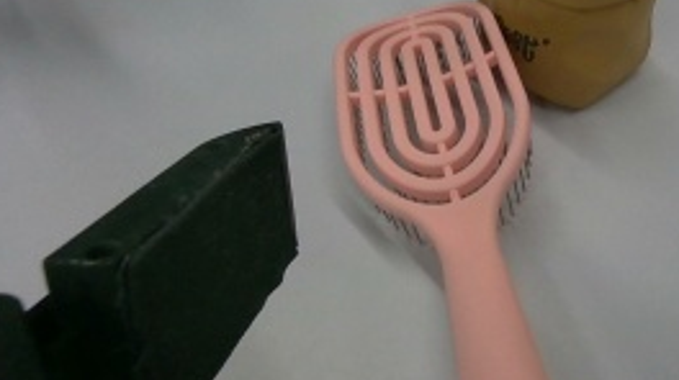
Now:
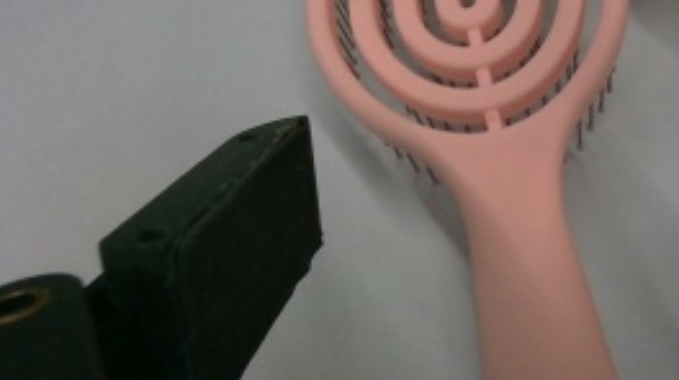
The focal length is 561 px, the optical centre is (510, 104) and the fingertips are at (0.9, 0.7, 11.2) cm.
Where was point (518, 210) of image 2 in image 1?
[470, 247]
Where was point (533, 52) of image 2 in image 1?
[477, 154]
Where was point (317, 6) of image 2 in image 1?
[346, 136]
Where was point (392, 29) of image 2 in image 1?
[390, 147]
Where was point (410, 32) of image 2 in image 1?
[402, 147]
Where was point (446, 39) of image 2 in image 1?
[424, 150]
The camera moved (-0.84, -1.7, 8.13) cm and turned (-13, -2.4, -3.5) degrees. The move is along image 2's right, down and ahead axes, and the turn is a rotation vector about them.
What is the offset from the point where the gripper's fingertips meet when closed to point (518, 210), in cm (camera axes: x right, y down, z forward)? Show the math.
In image 1: (470, 247)
Lens distortion: small
Corrected for the turn = (470, 247) rotated by (13, 2.4, 3.5) degrees = (490, 115)
Disparity in y = 115 - 210 = -95 px
Pixels from centre = 115 - 104 = 11 px
Depth = (focal length * move down - pixels from centre * move ahead) / disparity = (561 * (-1.7) - 11 * 8.13) / (-95) = (-953.7 - 89.43) / (-95) = -1043.13 / (-95) = 11.0 cm
Right of the camera = (x - centre x) * depth / focal length = (518 - 510) * 11.0 / 561 = 0.2 cm
Down from the camera = (y - centre y) * depth / focal length = (210 - 104) * 11.0 / 561 = 2.1 cm
Offset = (right, down, depth) - fingertips = (0.2, 2.1, 11.0) - (0.9, 0.7, 11.2) = (-0.7, 1.4, -0.2) cm
If I closed now, would that point be between the fingertips? maybe
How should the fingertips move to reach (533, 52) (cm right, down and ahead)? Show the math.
In image 1: (477, 154)
Lens distortion: small
Corrected for the turn = (477, 154) rotated by (13, 2.4, 3.5) degrees = (501, 25)
Disparity in x = 501 - 533 = -32 px
Pixels from centre = 501 - 510 = -9 px
Depth = (focal length * move right - pixels from centre * move ahead) / disparity = (561 * (-0.84) - (-9) * 8.13) / (-32) = (-471.24 - (-73.17)) / (-32) = -398.07 / (-32) = 12.4 cm
Right of the camera = (x - centre x) * depth / focal length = (533 - 510) * 12.4 / 561 = 0.5 cm
Down from the camera = (y - centre y) * depth / focal length = (52 - 104) * 12.4 / 561 = -1.1 cm
Offset = (right, down, depth) - fingertips = (0.5, -1.1, 12.4) - (0.9, 0.7, 11.2) = (-0.4, -1.8, 1.2) cm
If I closed now, would that point be between the fingertips? no
